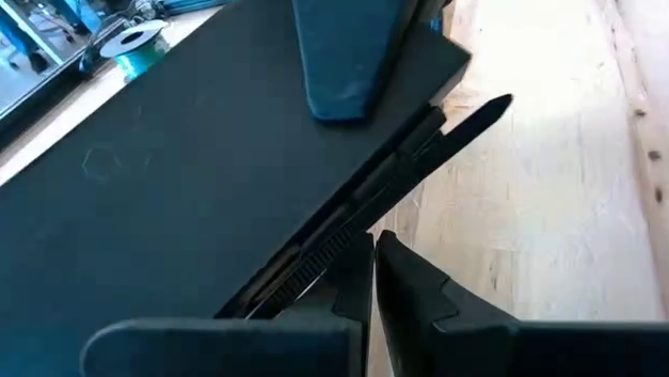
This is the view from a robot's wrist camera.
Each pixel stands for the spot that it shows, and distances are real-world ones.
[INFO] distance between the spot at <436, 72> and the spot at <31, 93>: 45.5 cm.
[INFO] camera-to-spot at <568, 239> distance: 13.3 cm.
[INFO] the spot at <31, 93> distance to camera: 36.3 cm.
